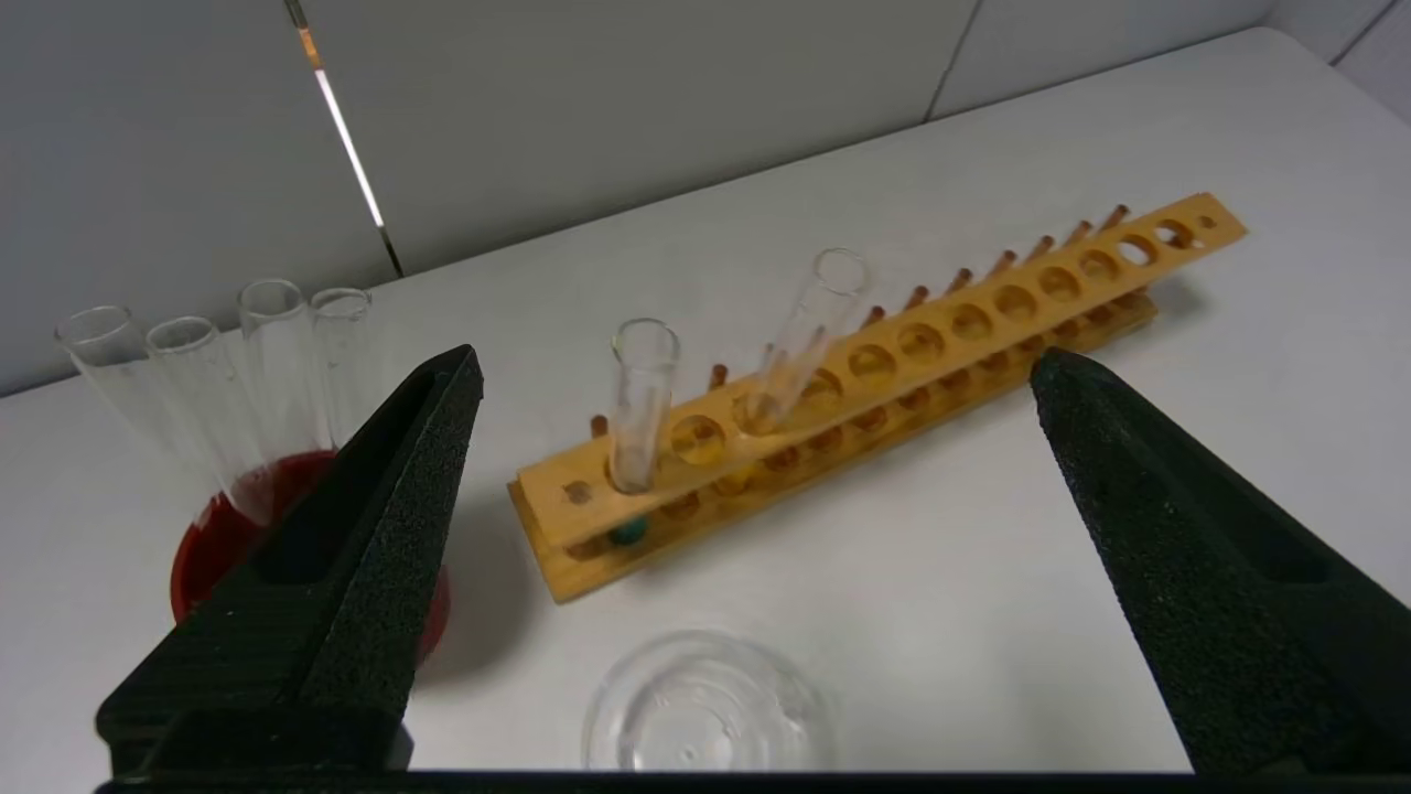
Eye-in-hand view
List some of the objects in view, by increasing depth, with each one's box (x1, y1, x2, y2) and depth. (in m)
1. clear glass test tube: [742, 248, 870, 434]; 0.221 m
2. red cup: [170, 451, 450, 666]; 0.260 m
3. wooden test tube rack: [508, 193, 1246, 603]; 0.320 m
4. clear glass dish: [583, 631, 833, 772]; 0.323 m

